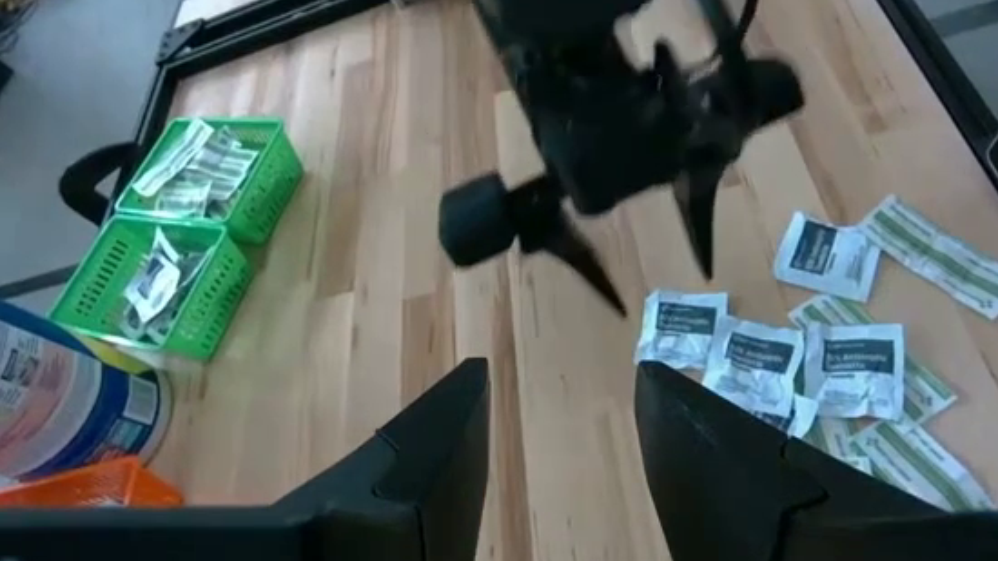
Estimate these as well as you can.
Would a 0.3m advance of the TCP along its approach vector fall short of the white alcohol pad packet at 755,351? Answer yes or no.
No
Would moving the gripper 0.5m in its pointing direction leave it still before the green-and-white strip at 980,280? Answer yes or no.
No
I need to point straight at the orange bin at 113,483. How much left/right, how much up/down? I need it in meters. Just the number. Use signs: + is right and up.
-0.298, -0.212
For the next grasp on the green-and-white strip at 980,280, shift left or shift right?
right
My fingers vs the white alcohol pad packet at 755,351: how far apart, left to right? I need it in meters. Just the number. Count right as positive.
0.132
how much further forward from the jaw tips to the square white packet at 828,256
I need it in meters. Just the number.
0.256
Find the left/right offset of the square white packet at 828,256 relative to the tips of the gripper. I need it in meters. Just the number. Count right as positive.
0.183
